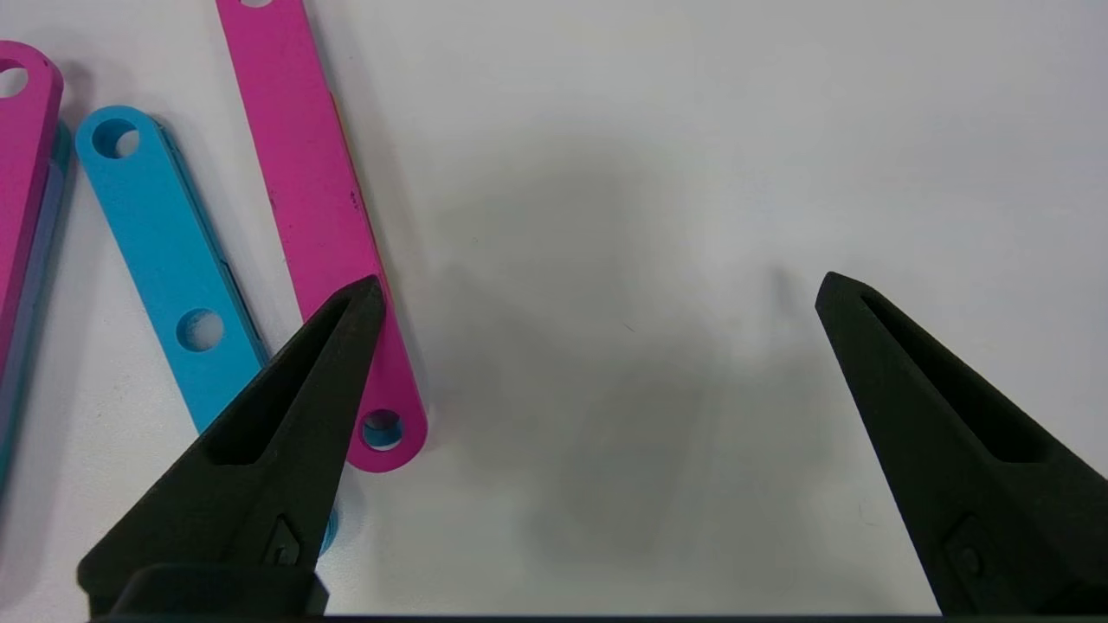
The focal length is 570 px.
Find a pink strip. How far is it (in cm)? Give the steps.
Location: (309, 176)
Edges: (281, 241), (367, 216)
Apparent span = √((367 - 281)² + (241 - 216)²) = 90 px
True span ≈ 2.1 cm
Distance = focal length × true span / apparent span = 570 × 2.1 / 90 = 13.3 cm
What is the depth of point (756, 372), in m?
0.149
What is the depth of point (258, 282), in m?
0.138
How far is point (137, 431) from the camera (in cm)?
13.0
